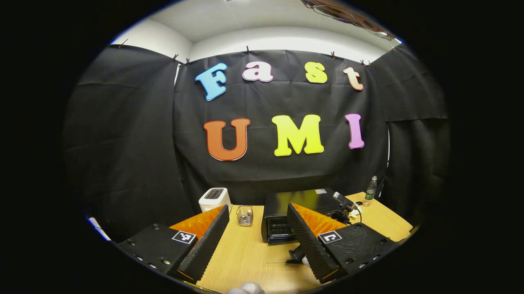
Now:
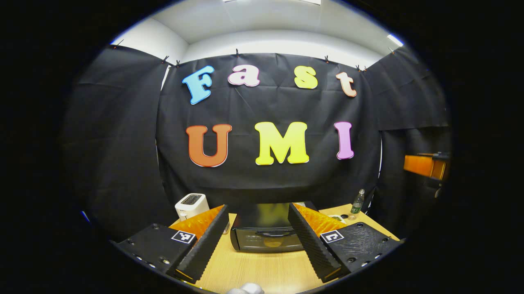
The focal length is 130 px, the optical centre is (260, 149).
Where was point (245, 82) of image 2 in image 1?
[260, 78]
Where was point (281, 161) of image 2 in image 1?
[298, 151]
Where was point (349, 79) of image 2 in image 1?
[356, 73]
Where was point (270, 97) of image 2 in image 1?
[284, 92]
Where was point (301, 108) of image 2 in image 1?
[314, 102]
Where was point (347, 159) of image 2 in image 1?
[358, 148]
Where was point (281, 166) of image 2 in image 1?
[299, 157]
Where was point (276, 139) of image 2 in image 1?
[293, 131]
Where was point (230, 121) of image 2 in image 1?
[248, 115]
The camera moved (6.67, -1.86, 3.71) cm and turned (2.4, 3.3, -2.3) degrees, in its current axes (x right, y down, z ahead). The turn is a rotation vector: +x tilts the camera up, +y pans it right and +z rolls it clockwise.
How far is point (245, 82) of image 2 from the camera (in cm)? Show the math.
In image 1: (260, 78)
Lens distortion: too large to triangulate
Estimated depth ≈ 74.3 cm
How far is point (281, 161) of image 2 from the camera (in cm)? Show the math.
In image 1: (298, 151)
Lens distortion: small
With the camera's turn undone = (298, 151) rotated by (-2.4, -3.3, 2.3) degrees = (290, 158)
Parallax in x = 290 - 281 = 9 px, too small to triangulate
Estimated depth ≈ 74.5 cm
